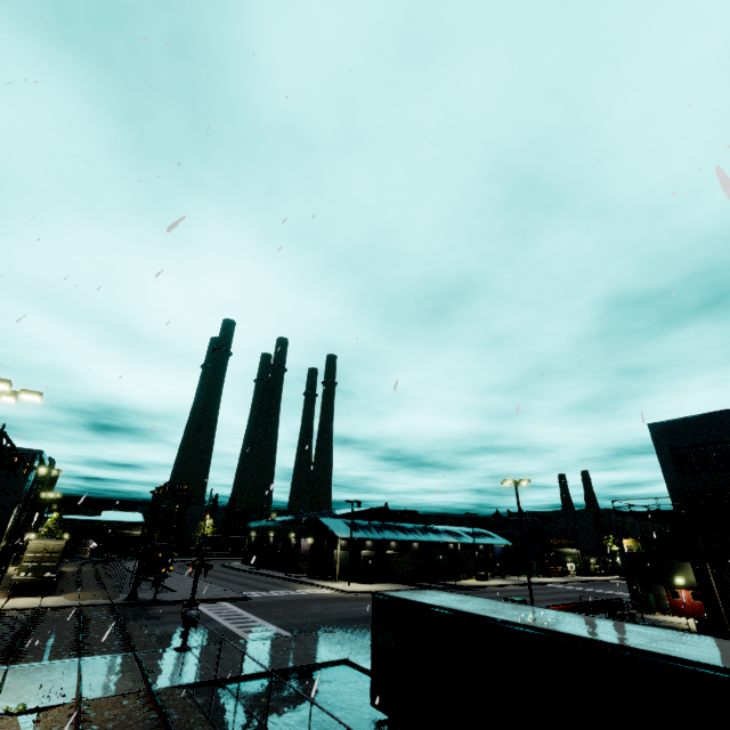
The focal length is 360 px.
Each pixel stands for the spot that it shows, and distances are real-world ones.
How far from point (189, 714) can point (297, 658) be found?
261 inches

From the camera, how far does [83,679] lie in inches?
541

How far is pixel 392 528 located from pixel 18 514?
59700 mm

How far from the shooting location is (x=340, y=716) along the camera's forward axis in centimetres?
1262

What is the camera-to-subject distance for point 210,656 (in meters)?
16.9

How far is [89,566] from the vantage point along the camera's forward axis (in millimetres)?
57812

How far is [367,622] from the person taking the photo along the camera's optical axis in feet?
87.1

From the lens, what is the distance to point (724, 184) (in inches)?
31.7

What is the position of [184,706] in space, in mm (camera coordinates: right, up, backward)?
(-5913, -11173, -11938)

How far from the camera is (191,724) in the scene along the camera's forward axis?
35.2 feet

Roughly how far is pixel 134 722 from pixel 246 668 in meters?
5.54

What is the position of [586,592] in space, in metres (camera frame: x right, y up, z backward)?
(30.20, -30.98, -49.69)

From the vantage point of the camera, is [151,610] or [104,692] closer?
[104,692]

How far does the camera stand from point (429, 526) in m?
66.2

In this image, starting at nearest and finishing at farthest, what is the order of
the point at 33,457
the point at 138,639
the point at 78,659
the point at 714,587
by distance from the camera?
the point at 78,659 < the point at 138,639 < the point at 714,587 < the point at 33,457

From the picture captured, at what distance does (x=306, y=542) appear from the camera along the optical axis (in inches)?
2270

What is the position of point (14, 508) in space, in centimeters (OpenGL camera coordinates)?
(-4907, -2003, -5106)

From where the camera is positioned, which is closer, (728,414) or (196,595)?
(728,414)

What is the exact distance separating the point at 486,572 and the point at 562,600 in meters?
33.2

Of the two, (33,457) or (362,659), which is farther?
(33,457)

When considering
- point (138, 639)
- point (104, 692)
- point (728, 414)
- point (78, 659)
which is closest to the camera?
point (104, 692)

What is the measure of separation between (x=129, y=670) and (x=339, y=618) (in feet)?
52.8

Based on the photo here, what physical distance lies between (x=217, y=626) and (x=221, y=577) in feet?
106
